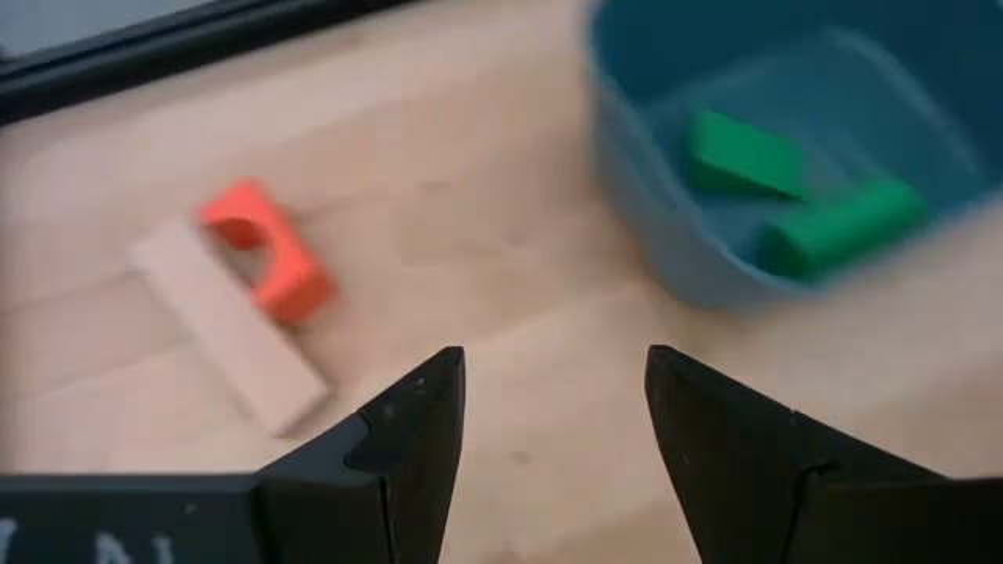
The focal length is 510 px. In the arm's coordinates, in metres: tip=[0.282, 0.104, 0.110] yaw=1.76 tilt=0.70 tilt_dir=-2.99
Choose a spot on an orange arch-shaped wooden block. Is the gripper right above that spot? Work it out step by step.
Orange arch-shaped wooden block: at (293, 287)
Spot straight below the gripper: (522, 423)
Error right in the image ≈ -0.096 m
Error up in the image ≈ 0.052 m
Image right, in the arm's axes = (cos(yaw), sin(yaw)) = (cos(1.76), sin(1.76)) = (-0.188, 0.982)
Image up, in the arm's axes = (-sin(yaw), cos(yaw)) = (-0.982, -0.188)
Move = error right × image right + error up × image up = -0.096 × (-0.188, 0.982) + 0.052 × (-0.982, -0.188) = (-0.033, -0.104) m
Goal = tip + move = (0.282, 0.104) + (-0.033, -0.104) = (0.249, 0.000) m
Length of the move = √((-0.033)² + (-0.104)²) = 0.109 m
Lined up (within 0.02 m)? 0.109 ≥ 0.02, so no
